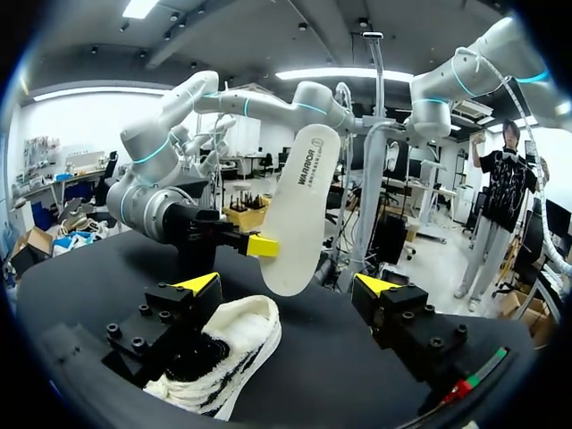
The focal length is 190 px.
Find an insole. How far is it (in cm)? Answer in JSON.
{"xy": [298, 209], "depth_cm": 24.9}
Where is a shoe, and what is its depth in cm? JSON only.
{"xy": [223, 354], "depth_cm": 10.4}
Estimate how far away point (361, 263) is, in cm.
107.7
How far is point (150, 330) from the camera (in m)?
0.04
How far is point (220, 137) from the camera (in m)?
1.52
